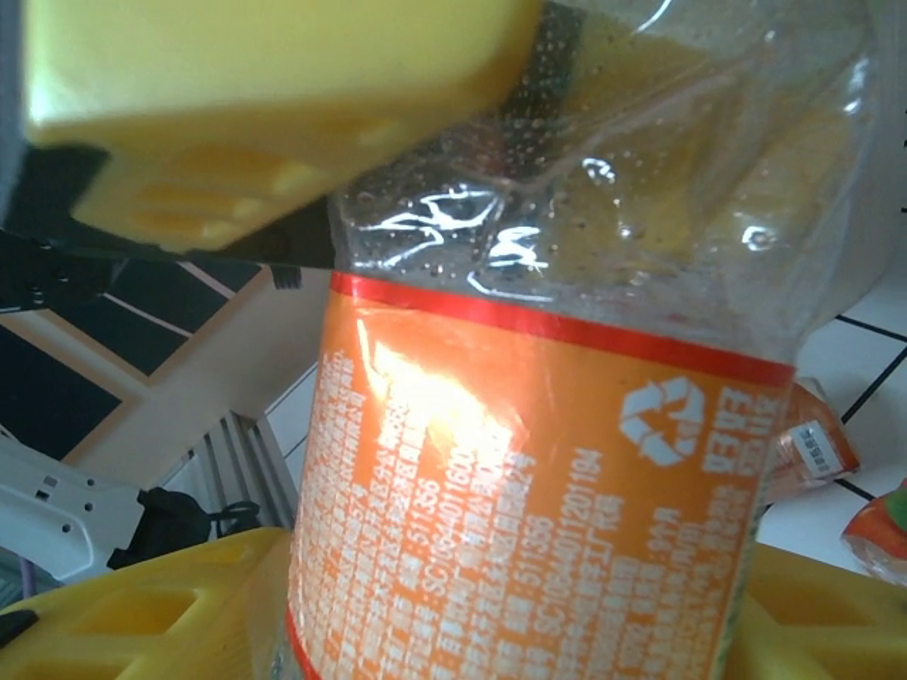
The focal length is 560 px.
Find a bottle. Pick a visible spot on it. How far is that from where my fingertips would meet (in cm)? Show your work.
Where the fingertips would meet: pixel (465, 552), depth ≈ 9.3 cm
Bottle: pixel (581, 282), depth ≈ 5.0 cm
Forward = object depth - fingertip depth = 5.0 - 9.3 = -4.3 cm
Right of the fingertips ≈ 0.9 cm
Down from the fingertips ≈ -4.0 cm
Straight-line distance = √(forward² + right² + down²) = √((-4.3)² + 0.9² + (-4.0)²) = 5.9 cm
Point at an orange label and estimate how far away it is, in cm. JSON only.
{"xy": [530, 488], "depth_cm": 4.8}
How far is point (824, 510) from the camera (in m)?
0.305
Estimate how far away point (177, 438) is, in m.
0.742
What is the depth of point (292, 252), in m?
0.112
